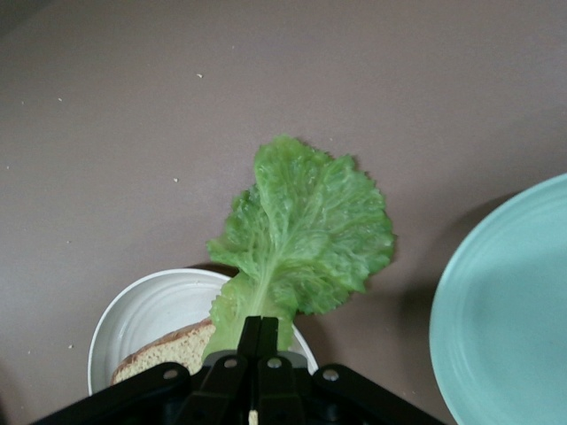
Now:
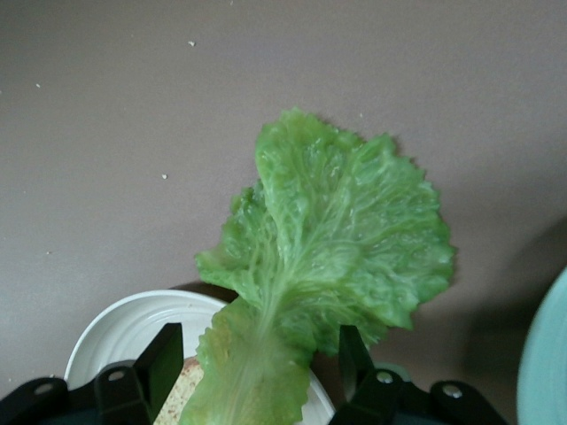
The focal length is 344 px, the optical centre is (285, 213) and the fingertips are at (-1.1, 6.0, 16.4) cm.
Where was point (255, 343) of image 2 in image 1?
[255, 304]
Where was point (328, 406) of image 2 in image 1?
[307, 350]
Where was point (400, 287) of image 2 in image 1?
[357, 262]
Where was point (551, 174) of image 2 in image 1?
[457, 186]
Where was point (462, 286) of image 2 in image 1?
[400, 262]
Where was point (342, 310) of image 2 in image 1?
[316, 280]
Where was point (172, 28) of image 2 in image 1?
[183, 62]
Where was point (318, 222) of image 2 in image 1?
[299, 217]
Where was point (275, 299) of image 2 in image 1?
[269, 272]
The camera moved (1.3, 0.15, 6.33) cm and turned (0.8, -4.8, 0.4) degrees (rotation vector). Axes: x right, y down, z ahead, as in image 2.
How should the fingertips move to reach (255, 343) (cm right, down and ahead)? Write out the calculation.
In image 1: (255, 304)
Lens distortion: small
With the camera's turn undone = (255, 304) rotated by (-0.8, 4.8, -0.4) degrees = (284, 309)
Parallax in y = 309 − 343 = -34 px
Pixels from centre = 309 − 213 = 96 px
Depth = (focal length × move down − pixels from centre × move ahead) / parallax = (344 × 0.15 − 96 × 6.33) / (-34) = (51.6 − 607.68) / (-34) = -556.08 / (-34) = 16.4 cm
Right of the camera = (x − centre x) × depth / focal length = (255 − 285) × 16.4 / 344 = -1.4 cm
Down from the camera = (y − centre y) × depth / focal length = (343 − 213) × 16.4 / 344 = 6.2 cm
From the fingertips = (right, down, depth) − fingertips = (-1.4, 6.2, 16.4) − (-1.1, 6.0, 16.4) = (-0.3, 0.2, 0.0) cm
Would the fingertips close on that exact spot? yes
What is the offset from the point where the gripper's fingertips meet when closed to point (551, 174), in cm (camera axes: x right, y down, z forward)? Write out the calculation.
In image 1: (457, 186)
Lens distortion: small
With the camera's turn undone = (457, 186) rotated by (-0.8, 4.8, -0.4) degrees = (494, 188)
Parallax in x = 494 − 551 = -57 px
Pixels from centre = 494 − 285 = 209 px
Depth = (focal length × move right − pixels from centre × move ahead) / parallax = (344 × 1.3 − 209 × 6.33) / (-57) = (447.2 − 1322.97) / (-57) = -875.77 / (-57) = 15.4 cm
Right of the camera ≈ 12.1 cm
Down from the camera ≈ -1.8 cm
From the fingertips = (right, down, depth) − fingertips = (12.1, -1.8, 15.4) − (-1.1, 6.0, 16.4) = (13.2, -7.8, -1.0) cm
Would the fingertips close on that exact spot? no
